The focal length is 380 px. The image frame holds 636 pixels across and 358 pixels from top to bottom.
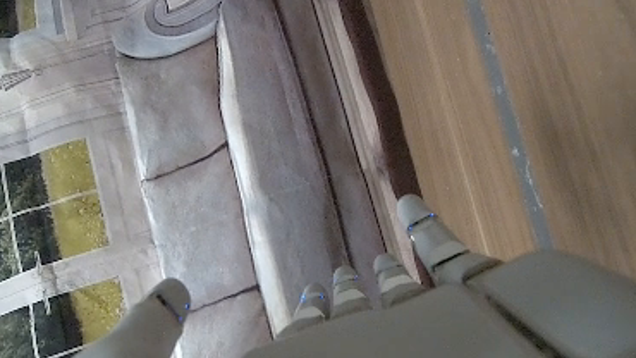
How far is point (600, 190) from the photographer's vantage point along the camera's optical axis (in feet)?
0.625

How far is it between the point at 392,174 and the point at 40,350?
0.527 m

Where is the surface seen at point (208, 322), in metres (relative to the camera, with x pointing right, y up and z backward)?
(-0.146, -0.176, -0.482)

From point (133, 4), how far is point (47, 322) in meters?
0.466

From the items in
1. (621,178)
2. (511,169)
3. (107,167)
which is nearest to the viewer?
(621,178)

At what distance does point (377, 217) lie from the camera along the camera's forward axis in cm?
50.7

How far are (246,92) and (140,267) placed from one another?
278 mm

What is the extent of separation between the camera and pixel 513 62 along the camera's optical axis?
23.7 centimetres

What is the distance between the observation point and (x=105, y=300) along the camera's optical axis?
1.655ft

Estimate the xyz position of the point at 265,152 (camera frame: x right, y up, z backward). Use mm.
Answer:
(-73, 31, -515)

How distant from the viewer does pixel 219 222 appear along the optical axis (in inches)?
20.41

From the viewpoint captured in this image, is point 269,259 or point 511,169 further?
point 269,259

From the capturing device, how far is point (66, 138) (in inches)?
21.28

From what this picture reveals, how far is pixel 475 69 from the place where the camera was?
0.941ft

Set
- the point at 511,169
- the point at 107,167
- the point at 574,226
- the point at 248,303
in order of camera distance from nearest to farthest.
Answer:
the point at 574,226 → the point at 511,169 → the point at 248,303 → the point at 107,167

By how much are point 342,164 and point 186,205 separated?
23.0 cm

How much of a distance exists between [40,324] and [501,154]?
22.90 inches

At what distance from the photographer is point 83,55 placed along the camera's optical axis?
1.900ft

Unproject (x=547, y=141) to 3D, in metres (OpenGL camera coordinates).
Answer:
(0.120, 0.017, -0.221)

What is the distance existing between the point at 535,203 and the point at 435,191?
0.648 ft

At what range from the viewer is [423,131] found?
0.438 meters

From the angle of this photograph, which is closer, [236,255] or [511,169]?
[511,169]

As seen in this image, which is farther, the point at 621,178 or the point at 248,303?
the point at 248,303
